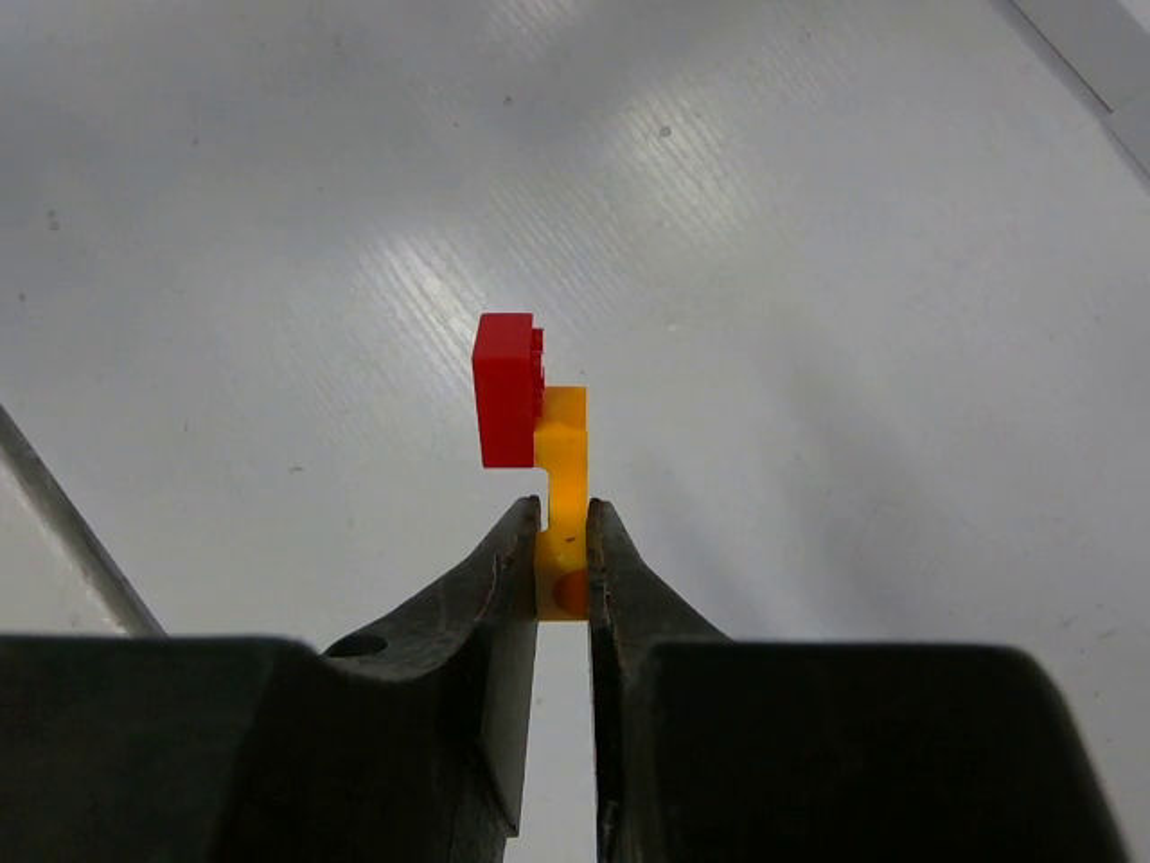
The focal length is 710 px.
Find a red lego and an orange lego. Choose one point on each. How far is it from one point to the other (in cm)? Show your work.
Red lego: pixel (509, 387), depth ≈ 12.3 cm
Orange lego: pixel (565, 477), depth ≈ 13.0 cm
Gap across the image ≈ 1.9 cm
Depth gap = 13.0 - 12.3 = 0.7 cm
Straight-line distance = √(gap across the image² + depth gap²) = √(1.9² + 0.7²) = 2.0 cm
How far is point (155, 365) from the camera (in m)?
0.32
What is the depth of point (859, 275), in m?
0.26
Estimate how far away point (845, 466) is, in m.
0.27
